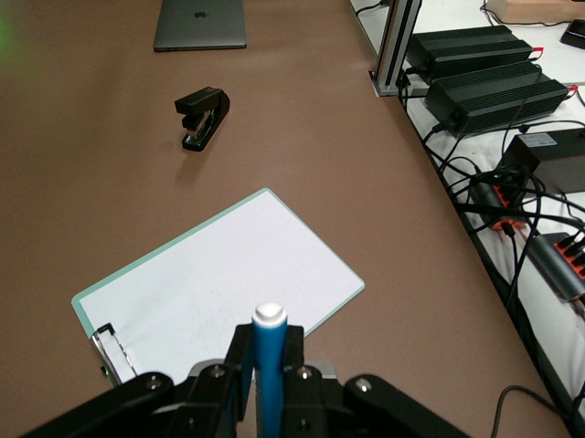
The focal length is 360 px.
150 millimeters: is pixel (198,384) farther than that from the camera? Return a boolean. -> False
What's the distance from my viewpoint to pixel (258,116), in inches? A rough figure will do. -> 27 inches.
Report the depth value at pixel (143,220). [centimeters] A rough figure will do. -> 52 centimeters.
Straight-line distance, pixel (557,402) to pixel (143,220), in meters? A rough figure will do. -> 0.57 meters.
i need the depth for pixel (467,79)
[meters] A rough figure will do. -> 0.69 meters.
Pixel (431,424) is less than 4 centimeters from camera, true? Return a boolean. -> False
